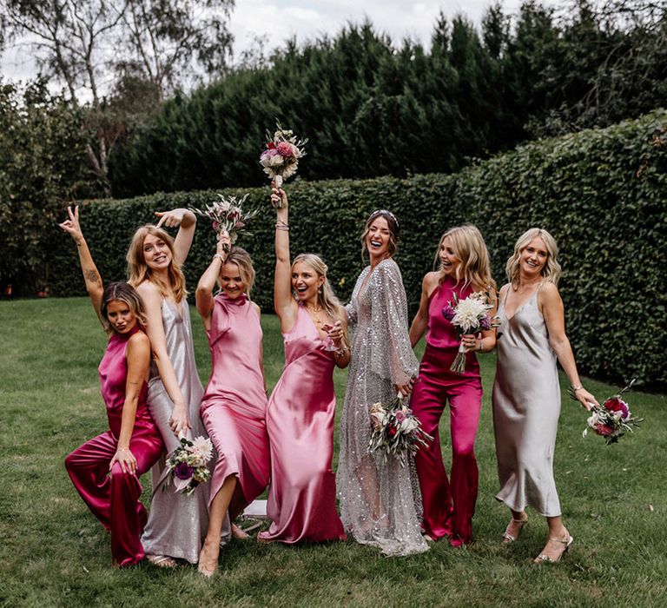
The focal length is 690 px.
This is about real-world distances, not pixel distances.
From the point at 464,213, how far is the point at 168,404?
9.06 meters

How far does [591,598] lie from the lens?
3.92 meters

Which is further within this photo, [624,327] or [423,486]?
[624,327]

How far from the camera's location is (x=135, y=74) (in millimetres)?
29438

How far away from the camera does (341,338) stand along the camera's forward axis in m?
4.79

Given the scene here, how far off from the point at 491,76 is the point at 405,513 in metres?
13.9

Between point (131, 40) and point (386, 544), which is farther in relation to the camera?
point (131, 40)

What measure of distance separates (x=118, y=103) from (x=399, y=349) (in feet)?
79.6

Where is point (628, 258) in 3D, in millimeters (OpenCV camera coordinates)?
(3620, -560, 8531)

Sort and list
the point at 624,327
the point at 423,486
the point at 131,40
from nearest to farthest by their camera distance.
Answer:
the point at 423,486, the point at 624,327, the point at 131,40

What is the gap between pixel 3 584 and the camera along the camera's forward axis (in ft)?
13.3

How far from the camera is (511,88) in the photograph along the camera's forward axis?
16.1m

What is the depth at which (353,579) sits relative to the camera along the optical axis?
4.20m

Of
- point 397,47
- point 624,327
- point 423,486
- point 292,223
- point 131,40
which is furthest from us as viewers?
point 131,40

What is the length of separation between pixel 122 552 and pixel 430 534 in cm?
204

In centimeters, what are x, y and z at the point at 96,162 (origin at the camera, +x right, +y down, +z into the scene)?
(-822, -490, 2414)

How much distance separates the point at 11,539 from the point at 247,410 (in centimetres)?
181

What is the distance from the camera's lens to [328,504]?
4711 mm

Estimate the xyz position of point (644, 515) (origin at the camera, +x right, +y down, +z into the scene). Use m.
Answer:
(2.32, 1.58, 5.18)

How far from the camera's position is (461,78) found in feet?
54.9

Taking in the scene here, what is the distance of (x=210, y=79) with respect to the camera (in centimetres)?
3102

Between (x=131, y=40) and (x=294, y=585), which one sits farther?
(x=131, y=40)

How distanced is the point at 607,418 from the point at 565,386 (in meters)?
5.05
